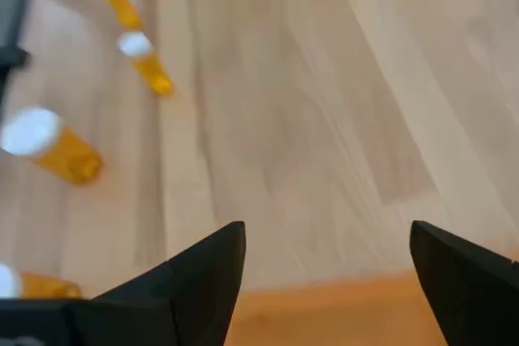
the round white cap at (134,44) grasp width (centimeters) = 3
depth reading for the round white cap at (134,44) (centimeters) = 29
